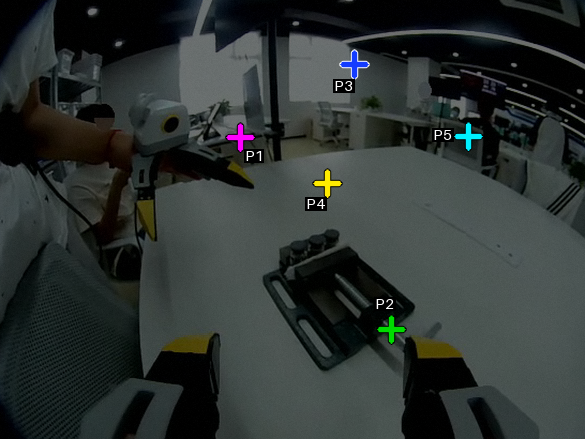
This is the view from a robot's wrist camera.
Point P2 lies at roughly 182 millimetres from the camera.
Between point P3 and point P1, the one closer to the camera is point P1.
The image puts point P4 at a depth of 591 millimetres.
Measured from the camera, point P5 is 1428 millimetres away.
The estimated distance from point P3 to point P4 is 5093 millimetres.
